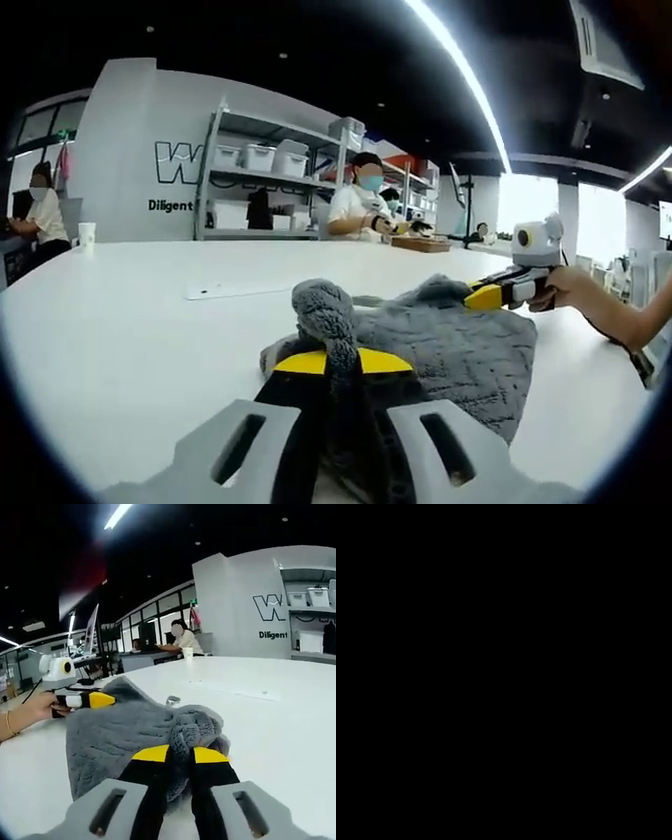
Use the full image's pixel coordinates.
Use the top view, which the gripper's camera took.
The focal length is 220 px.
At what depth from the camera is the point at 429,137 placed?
3.793 m

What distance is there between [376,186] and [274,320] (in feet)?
4.798

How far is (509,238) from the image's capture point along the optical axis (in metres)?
2.982

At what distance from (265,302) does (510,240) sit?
12.942 ft

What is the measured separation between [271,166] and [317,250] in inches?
66.89

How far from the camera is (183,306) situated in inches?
8.63

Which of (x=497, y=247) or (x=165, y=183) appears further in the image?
(x=497, y=247)

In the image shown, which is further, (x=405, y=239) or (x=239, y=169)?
(x=239, y=169)

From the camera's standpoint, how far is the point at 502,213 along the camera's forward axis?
431.8 cm

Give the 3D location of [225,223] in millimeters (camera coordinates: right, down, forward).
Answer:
(-1096, -274, 1943)

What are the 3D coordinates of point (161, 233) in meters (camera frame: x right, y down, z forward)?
(-1.916, -0.192, 1.817)

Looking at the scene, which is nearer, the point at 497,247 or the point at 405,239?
the point at 405,239

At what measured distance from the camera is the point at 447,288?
0.762 feet

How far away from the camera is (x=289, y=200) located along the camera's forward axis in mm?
2828

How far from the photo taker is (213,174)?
6.048ft

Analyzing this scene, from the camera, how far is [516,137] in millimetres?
2905

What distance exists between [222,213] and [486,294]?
216.9cm

